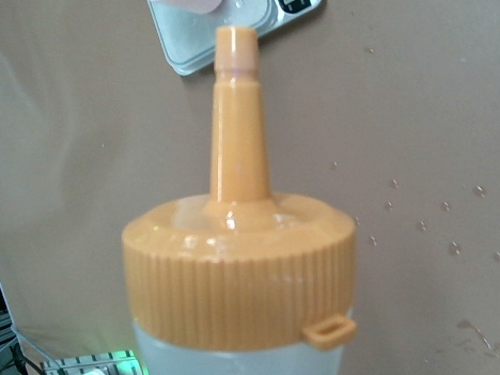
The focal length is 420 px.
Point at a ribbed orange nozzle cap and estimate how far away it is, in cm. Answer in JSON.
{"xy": [243, 266], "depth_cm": 7.4}
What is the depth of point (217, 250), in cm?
7.5
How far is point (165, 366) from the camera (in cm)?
8.6
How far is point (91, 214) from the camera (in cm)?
62.7
